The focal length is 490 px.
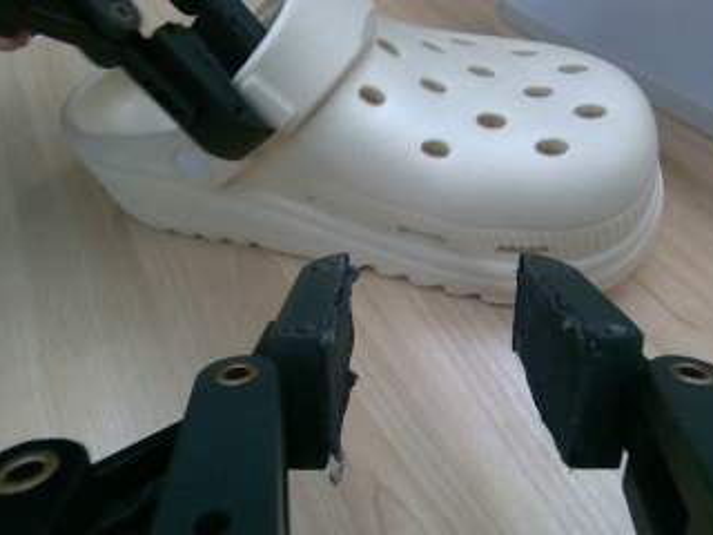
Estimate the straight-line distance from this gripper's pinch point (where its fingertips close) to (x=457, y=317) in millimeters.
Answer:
85

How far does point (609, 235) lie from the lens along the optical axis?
6.36 inches

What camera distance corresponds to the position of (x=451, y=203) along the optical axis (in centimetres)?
16.2

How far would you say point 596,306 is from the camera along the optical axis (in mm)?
78

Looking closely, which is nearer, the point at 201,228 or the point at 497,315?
the point at 497,315

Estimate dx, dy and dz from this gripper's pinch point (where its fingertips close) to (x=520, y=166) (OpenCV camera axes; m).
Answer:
(0.035, -0.041, 0.041)

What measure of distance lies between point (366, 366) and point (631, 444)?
4.99 inches

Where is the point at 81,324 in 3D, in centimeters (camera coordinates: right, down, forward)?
(-12.7, 2.6, 23.5)

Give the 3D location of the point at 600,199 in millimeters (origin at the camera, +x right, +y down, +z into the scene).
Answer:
(80, -22, 151)

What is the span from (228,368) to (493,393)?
0.125 m

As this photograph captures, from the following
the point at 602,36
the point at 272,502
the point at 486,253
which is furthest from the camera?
the point at 602,36

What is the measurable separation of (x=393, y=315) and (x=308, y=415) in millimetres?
126

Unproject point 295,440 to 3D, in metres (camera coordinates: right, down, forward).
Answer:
(-0.009, 0.027, 0.077)

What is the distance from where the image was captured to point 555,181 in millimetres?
150

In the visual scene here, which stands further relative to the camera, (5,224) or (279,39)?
(5,224)

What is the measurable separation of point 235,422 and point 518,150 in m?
0.128

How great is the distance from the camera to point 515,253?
0.555 feet

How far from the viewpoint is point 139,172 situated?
0.710 ft

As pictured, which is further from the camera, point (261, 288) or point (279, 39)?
point (261, 288)

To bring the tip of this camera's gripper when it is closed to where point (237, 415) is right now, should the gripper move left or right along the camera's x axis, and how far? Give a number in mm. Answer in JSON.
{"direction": "left", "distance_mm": 33}

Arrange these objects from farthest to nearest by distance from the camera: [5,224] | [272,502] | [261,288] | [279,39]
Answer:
[5,224] > [261,288] > [279,39] > [272,502]

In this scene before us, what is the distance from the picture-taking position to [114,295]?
0.784 feet

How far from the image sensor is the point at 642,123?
0.157 m

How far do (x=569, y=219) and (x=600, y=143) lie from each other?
2.6 cm

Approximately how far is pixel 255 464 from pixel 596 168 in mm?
139

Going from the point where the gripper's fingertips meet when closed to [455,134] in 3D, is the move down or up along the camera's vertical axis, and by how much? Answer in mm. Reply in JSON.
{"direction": "up", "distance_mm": 53}

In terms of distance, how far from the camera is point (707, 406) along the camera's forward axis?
0.059 metres
